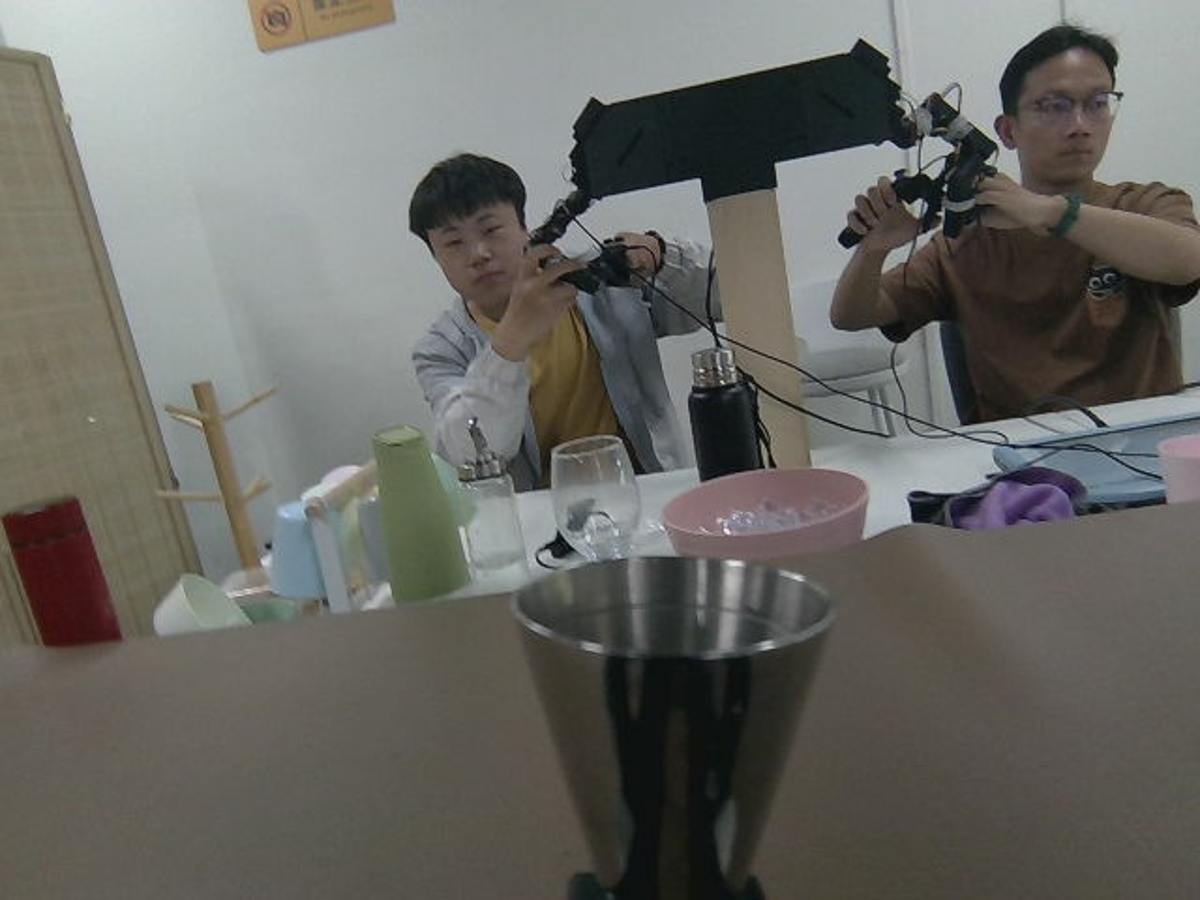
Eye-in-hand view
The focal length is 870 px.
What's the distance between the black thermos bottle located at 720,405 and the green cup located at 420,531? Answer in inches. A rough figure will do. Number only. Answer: 15
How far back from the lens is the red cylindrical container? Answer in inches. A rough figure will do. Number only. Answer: 31
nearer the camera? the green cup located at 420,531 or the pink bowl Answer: green cup
